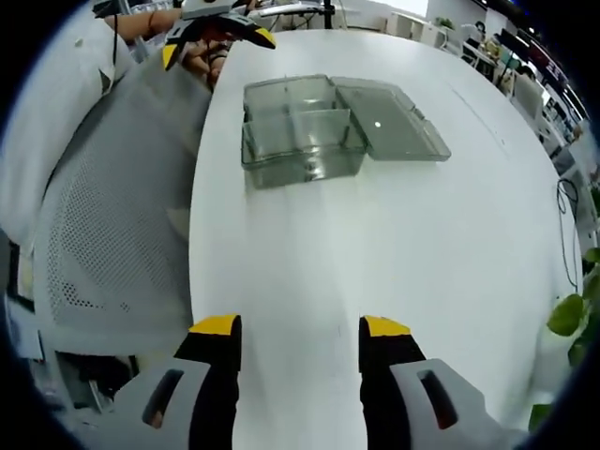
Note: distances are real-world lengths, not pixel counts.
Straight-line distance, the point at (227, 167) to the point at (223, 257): 11 cm.
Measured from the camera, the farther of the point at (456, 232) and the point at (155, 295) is the point at (456, 232).
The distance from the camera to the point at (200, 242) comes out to 19 cm.
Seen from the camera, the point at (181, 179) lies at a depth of 23 cm.
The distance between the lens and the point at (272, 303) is 16 cm.
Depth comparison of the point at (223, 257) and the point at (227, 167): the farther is the point at (227, 167).
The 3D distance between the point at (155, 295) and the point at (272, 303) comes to 11 cm.
